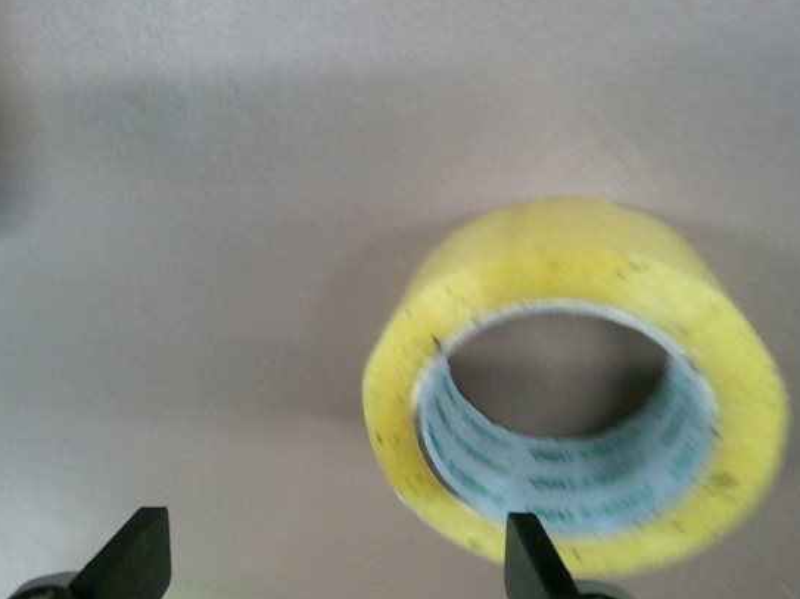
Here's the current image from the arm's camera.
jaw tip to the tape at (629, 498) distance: 9 cm
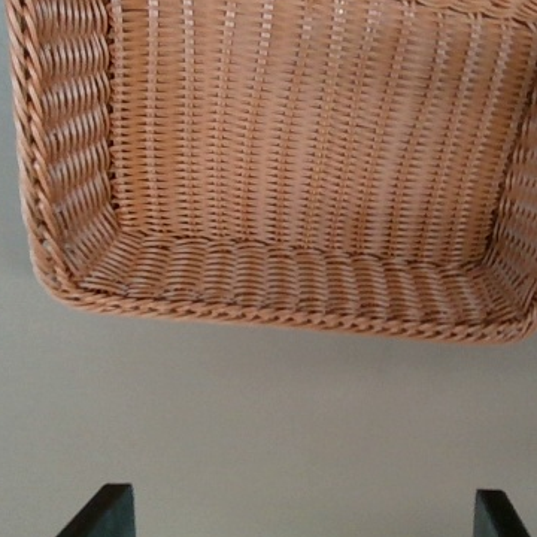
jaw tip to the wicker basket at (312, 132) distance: 28 cm
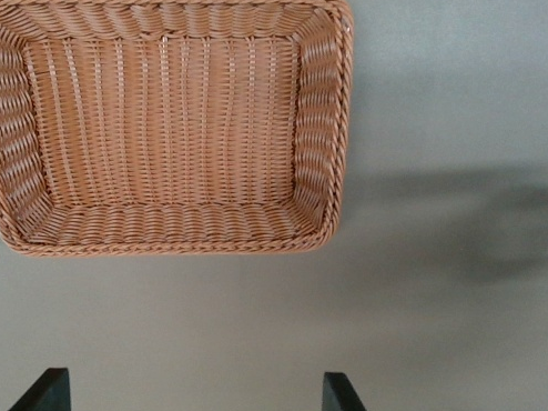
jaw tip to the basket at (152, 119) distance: 34 cm
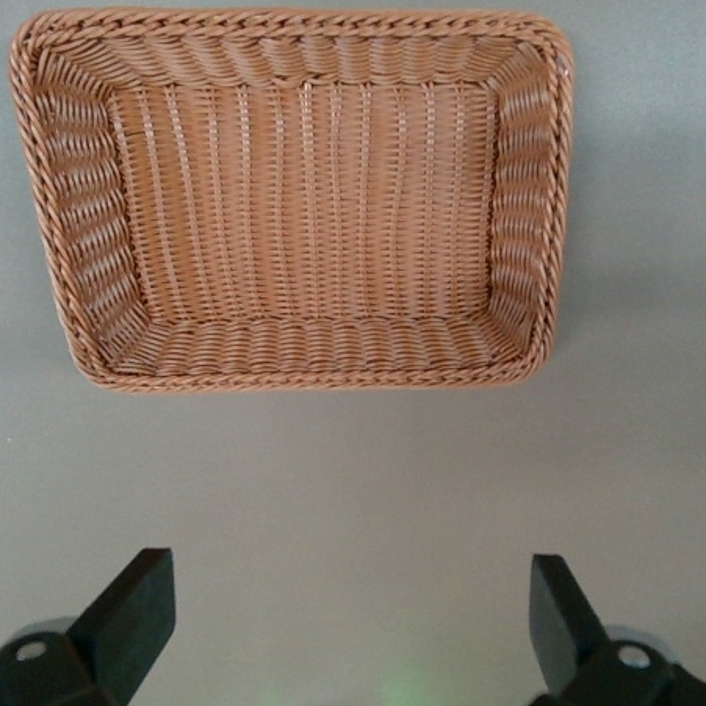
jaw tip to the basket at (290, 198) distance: 34 cm
